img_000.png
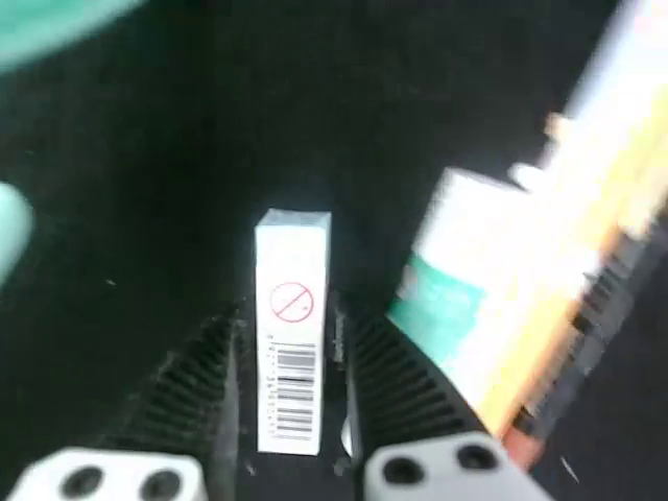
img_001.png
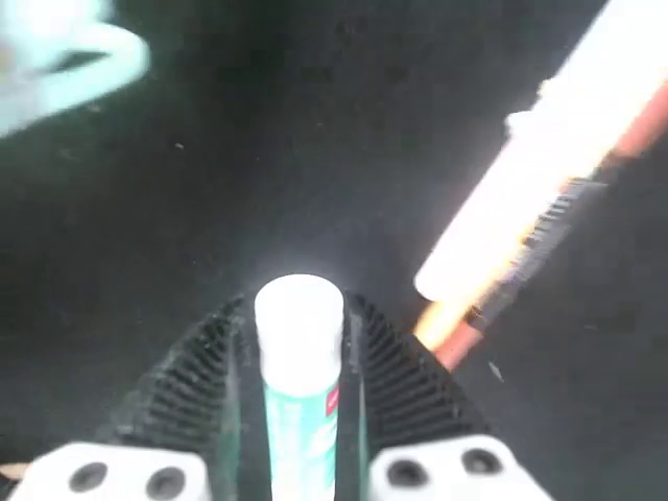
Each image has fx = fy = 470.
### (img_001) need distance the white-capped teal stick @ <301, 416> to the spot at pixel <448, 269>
That's roughly 0.084 meters.

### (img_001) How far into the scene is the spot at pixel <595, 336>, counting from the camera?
0.198 meters from the camera.

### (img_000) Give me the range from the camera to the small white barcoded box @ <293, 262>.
The small white barcoded box @ <293, 262> sits about 0.110 meters away.

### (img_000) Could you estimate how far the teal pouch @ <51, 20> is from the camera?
Around 0.106 meters.

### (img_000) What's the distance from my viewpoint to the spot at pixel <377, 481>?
Roughly 0.075 meters.

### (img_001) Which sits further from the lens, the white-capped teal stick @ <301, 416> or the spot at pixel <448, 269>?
The spot at pixel <448, 269> is the farther one.

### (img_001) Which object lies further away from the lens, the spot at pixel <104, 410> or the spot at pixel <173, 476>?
The farther one is the spot at pixel <104, 410>.

